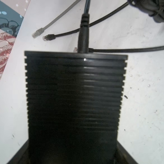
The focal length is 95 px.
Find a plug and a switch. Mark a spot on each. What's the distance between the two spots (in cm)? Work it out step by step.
Plug: pixel (83, 38), depth ~ 6.6 cm
Switch: pixel (73, 94), depth ~ 6.3 cm
Offset in the image plane ~ 3.7 cm
Depth offset = 6.6 - 6.3 = 0.3 cm
Total distance = sqrt(offset in the image plane**2 + depth offset**2) = sqrt(3.7**2 + 0.3**2) = 3.7 cm
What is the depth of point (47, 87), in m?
0.063
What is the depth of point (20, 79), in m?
0.338
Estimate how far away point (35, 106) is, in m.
0.066
